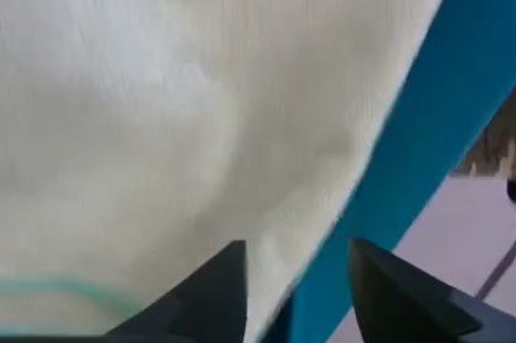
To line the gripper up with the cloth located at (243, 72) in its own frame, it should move 0.016 meters left and 0.045 meters up.
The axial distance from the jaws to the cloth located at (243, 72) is 0.051 meters.
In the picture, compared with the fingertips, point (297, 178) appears higher.
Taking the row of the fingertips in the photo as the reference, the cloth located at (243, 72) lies above it.
